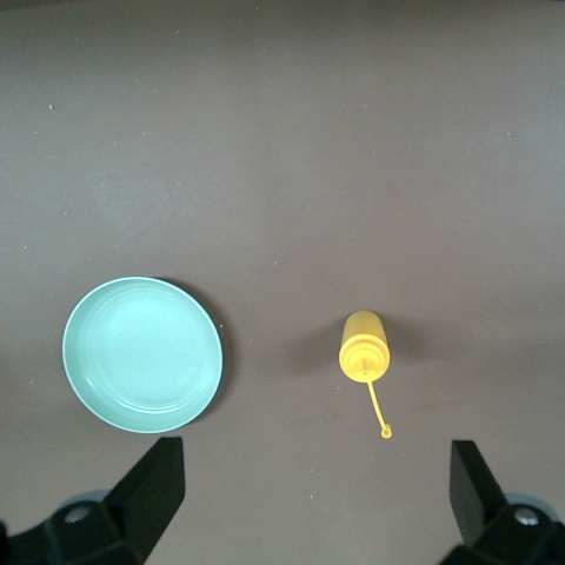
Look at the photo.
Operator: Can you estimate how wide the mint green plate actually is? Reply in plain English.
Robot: From the image, the width of the mint green plate is estimated at 199 mm.
